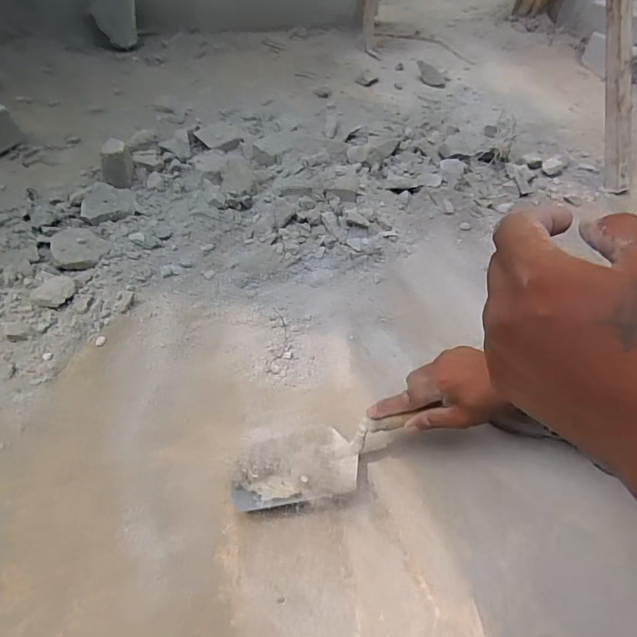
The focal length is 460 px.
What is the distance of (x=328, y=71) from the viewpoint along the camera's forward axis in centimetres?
149.8

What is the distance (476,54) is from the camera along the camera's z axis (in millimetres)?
1729

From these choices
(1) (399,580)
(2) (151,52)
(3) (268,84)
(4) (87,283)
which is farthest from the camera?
(2) (151,52)

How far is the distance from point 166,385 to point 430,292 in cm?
43.7

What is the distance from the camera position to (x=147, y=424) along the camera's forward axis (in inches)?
21.64

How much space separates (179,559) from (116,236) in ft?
1.753

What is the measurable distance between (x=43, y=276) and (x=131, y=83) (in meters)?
0.902

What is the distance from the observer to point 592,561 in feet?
1.544

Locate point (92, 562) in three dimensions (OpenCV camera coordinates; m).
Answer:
(-0.223, 0.241, 0.450)

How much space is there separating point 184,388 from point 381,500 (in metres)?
0.279

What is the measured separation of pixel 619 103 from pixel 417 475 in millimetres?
942

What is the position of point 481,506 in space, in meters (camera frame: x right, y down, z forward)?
(0.184, 0.212, 0.515)

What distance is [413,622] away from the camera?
1.424ft

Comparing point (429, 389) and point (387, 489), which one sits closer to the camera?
point (429, 389)

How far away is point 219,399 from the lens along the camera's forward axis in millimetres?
581

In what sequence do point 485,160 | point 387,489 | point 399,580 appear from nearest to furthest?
point 399,580
point 387,489
point 485,160

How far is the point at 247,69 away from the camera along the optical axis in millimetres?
1377

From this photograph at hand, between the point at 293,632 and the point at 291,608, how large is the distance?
2.0cm

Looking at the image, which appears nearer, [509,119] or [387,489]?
[387,489]

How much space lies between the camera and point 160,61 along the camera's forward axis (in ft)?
4.802

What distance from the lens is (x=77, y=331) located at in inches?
24.90

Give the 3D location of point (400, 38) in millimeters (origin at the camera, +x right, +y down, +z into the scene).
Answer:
(321, -1091, 1775)

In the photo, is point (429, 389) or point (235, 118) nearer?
point (429, 389)
